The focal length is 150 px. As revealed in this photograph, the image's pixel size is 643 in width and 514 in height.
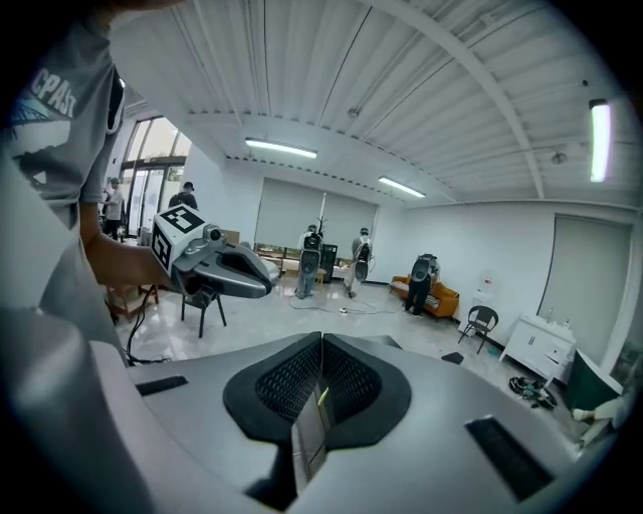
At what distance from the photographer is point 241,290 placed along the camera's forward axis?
0.618ft

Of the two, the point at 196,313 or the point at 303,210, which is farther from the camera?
the point at 303,210

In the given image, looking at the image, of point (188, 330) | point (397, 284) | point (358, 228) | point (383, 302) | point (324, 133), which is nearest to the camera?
point (188, 330)

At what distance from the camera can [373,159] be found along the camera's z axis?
238.1 centimetres

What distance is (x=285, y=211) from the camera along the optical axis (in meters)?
3.859

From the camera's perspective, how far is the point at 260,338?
1478mm

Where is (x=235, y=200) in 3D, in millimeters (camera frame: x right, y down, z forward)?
(-2207, -1456, 3406)

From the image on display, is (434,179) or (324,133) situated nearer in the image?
(324,133)

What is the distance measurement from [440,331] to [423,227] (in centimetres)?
283.7

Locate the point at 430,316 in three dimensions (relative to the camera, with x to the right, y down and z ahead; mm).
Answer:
(2339, 1286, 2771)

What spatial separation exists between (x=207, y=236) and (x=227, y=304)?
2227 millimetres

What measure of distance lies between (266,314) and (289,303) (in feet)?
1.688

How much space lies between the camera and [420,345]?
1786mm

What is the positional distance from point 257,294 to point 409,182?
3847 millimetres

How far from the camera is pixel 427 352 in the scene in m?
1.624

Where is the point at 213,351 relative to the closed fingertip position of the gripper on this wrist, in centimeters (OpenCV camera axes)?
(-101.1, 82.7, 99.2)

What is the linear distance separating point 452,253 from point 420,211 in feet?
5.387

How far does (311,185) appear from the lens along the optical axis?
3.779m

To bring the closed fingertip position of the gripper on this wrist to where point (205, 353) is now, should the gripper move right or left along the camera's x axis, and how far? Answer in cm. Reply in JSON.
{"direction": "left", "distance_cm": 106.5}

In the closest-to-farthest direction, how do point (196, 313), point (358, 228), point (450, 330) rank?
point (196, 313), point (450, 330), point (358, 228)

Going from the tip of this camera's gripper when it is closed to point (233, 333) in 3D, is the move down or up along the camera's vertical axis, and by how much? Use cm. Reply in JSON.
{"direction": "down", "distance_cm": 78.3}

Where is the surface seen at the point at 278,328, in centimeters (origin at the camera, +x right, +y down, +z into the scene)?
(-54.0, 87.6, 172.8)

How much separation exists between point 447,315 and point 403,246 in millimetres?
2495

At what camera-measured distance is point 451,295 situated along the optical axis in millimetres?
2701

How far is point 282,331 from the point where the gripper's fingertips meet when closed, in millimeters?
1857

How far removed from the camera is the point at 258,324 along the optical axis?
5.598 feet

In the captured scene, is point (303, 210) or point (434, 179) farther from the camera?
point (303, 210)
